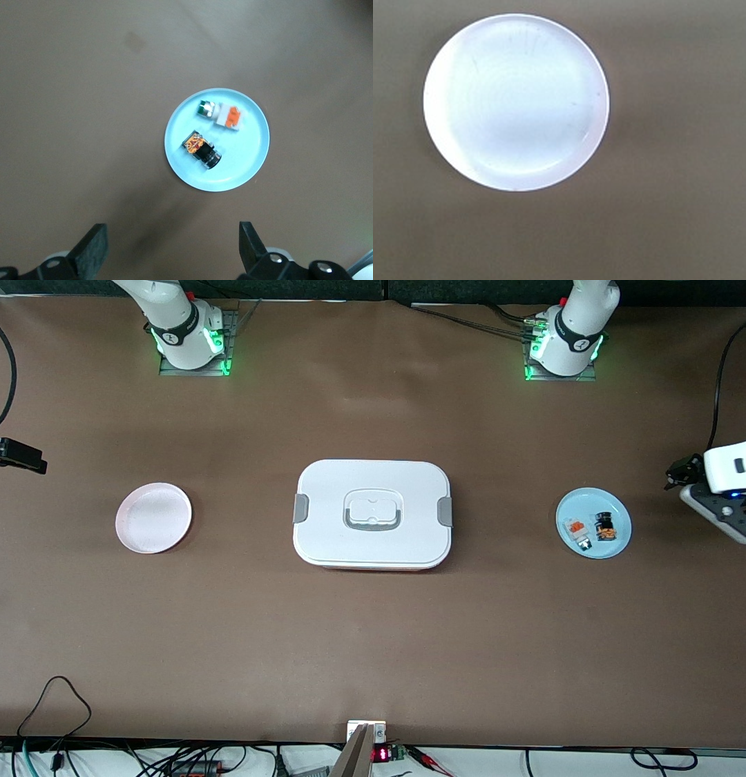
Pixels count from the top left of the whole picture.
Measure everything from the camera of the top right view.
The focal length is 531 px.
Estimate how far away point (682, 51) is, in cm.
53.7
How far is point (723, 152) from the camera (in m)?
0.57
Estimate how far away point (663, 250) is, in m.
0.60
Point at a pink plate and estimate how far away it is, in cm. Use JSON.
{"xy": [517, 100], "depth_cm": 54.5}
